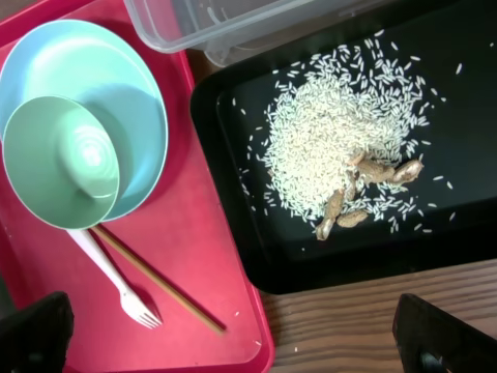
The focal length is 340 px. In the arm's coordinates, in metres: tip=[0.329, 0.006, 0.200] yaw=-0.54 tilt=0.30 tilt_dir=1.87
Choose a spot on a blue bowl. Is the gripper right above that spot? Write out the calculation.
Blue bowl: at (71, 61)
Going straight down, the gripper lands at: (287, 172)
Gap right in the picture ≈ -0.202 m
Gap up in the picture ≈ 0.097 m
Picture right, in the arm's axes = (cos(yaw), sin(yaw)) = (cos(-0.54), sin(-0.54)) = (0.858, -0.514)
Picture up, in the arm's axes = (-sin(yaw), cos(yaw)) = (0.514, 0.858)
Move = gap right × picture right + gap up × picture up = -0.202 × (0.858, -0.514) + 0.097 × (0.514, 0.858) = (-0.123, 0.187) m
Target = tip + move = (0.329, 0.006) + (-0.123, 0.187) = (0.206, 0.193) m
Distance to move = √((-0.123)² + 0.187²) = 0.224 m
Lined up (within 0.02 m)? 0.224 ≥ 0.02, so no
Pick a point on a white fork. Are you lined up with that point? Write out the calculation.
White fork: at (140, 314)
Going straight down, the gripper lands at: (287, 172)
Gap right in the picture ≈ -0.155 m
Gap up in the picture ≈ -0.167 m
Picture right, in the arm's axes = (cos(yaw), sin(yaw)) = (cos(-0.54), sin(-0.54)) = (0.858, -0.514)
Picture up, in the arm's axes = (-sin(yaw), cos(yaw)) = (0.514, 0.858)
Move = gap right × picture right + gap up × picture up = -0.155 × (0.858, -0.514) + (-0.167) × (0.514, 0.858) = (-0.219, -0.064) m
Target = tip + move = (0.329, 0.006) + (-0.219, -0.064) = (0.110, -0.058) m
Distance to move = √((-0.219)² + (-0.064)²) = 0.228 m
Lined up (within 0.02 m)? 0.228 ≥ 0.02, so no
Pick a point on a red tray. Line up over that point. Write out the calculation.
Red tray: at (175, 231)
Going straight down, the gripper lands at: (287, 172)
Gap right in the picture ≈ -0.109 m
Gap up in the picture ≈ -0.065 m
Picture right, in the arm's axes = (cos(yaw), sin(yaw)) = (cos(-0.54), sin(-0.54)) = (0.858, -0.514)
Picture up, in the arm's axes = (-sin(yaw), cos(yaw)) = (0.514, 0.858)
Move = gap right × picture right + gap up × picture up = -0.109 × (0.858, -0.514) + (-0.065) × (0.514, 0.858) = (-0.127, 0.000) m
Target = tip + move = (0.329, 0.006) + (-0.127, 0.000) = (0.202, 0.006) m
Distance to move = √((-0.127)² + 0.000²) = 0.127 m
Lined up to begin with (within 0.02 m)? 0.127 ≥ 0.02, so no
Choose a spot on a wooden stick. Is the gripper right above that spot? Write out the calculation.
Wooden stick: at (106, 236)
Going straight down, the gripper lands at: (287, 172)
Gap right in the picture ≈ -0.186 m
Gap up in the picture ≈ -0.078 m
Picture right, in the arm's axes = (cos(yaw), sin(yaw)) = (cos(-0.54), sin(-0.54)) = (0.858, -0.514)
Picture up, in the arm's axes = (-sin(yaw), cos(yaw)) = (0.514, 0.858)
Move = gap right × picture right + gap up × picture up = -0.186 × (0.858, -0.514) + (-0.078) × (0.514, 0.858) = (-0.200, 0.029) m
Target = tip + move = (0.329, 0.006) + (-0.200, 0.029) = (0.129, 0.035) m
Distance to move = √((-0.200)² + 0.029²) = 0.202 m
Lined up (within 0.02 m)? 0.202 ≥ 0.02, so no
